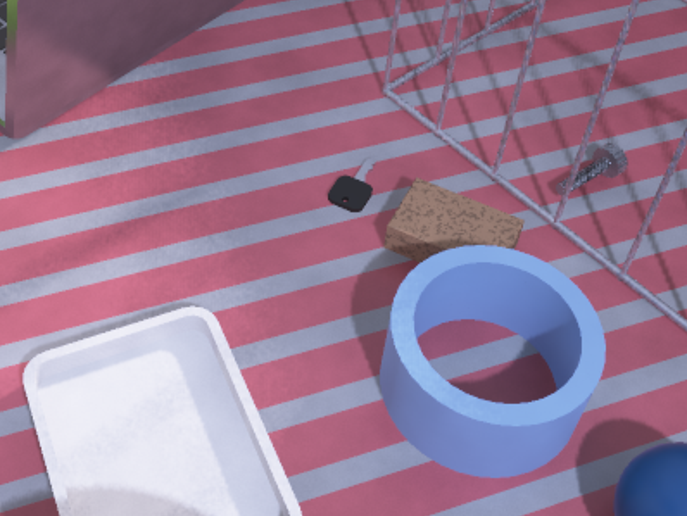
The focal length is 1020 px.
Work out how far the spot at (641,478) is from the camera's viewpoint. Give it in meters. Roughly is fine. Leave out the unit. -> 0.44
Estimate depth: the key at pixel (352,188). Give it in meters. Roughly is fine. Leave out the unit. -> 0.58
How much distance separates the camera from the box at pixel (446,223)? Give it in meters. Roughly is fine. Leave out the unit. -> 0.54
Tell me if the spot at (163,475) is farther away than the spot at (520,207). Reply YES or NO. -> NO
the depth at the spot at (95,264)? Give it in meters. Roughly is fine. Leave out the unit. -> 0.53
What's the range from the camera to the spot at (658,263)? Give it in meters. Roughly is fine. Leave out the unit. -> 0.57
